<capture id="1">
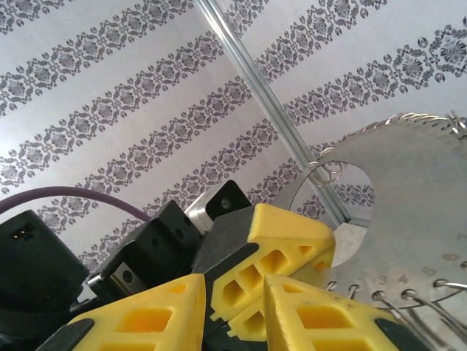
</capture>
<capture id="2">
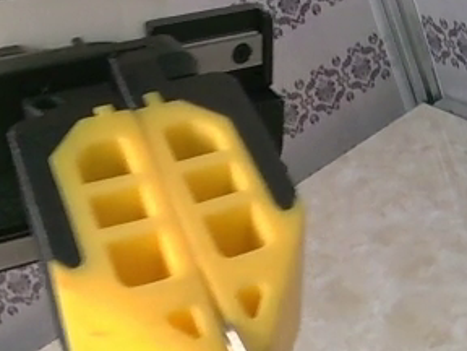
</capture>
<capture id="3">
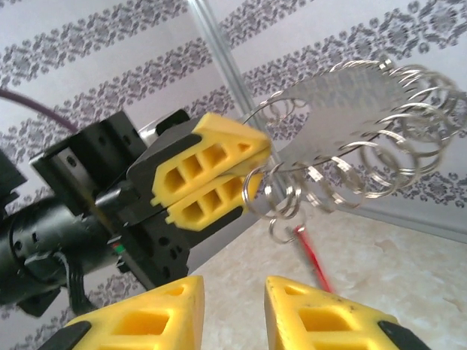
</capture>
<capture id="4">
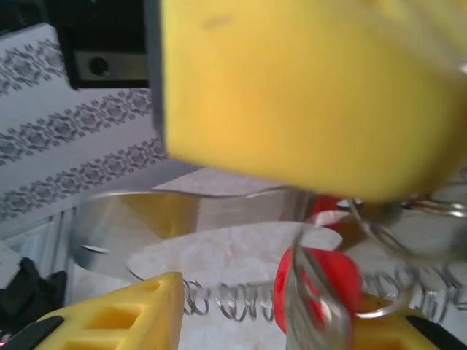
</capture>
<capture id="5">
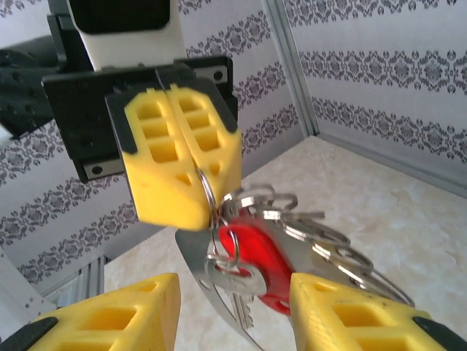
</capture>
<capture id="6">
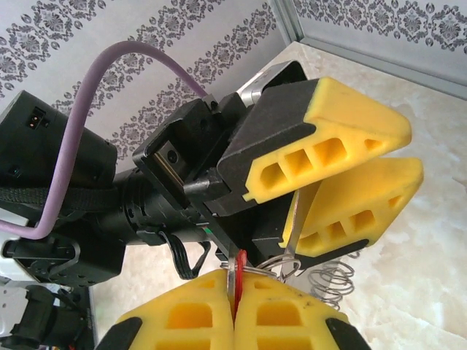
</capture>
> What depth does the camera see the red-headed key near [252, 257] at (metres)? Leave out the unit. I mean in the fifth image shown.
0.106
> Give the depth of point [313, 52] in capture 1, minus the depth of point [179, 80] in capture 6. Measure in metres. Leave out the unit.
-0.117
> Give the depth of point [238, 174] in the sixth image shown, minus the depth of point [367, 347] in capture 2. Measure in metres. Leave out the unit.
-0.480
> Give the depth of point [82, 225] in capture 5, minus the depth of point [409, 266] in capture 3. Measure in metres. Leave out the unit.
0.275
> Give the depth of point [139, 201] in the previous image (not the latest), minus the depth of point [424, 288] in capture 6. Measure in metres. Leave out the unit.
-0.203
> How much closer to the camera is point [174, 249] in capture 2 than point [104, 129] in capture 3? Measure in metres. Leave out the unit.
0.052
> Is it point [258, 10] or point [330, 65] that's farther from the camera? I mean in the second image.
point [330, 65]
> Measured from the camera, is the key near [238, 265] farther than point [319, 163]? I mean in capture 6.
no
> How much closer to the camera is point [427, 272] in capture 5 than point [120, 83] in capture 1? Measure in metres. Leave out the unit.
0.262
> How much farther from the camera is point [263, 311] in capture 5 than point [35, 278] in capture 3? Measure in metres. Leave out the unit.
0.316
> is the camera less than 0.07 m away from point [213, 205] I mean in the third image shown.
no
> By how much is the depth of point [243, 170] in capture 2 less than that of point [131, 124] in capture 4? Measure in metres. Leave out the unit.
0.552
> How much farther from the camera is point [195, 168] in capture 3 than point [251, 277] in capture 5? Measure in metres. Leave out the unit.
0.038
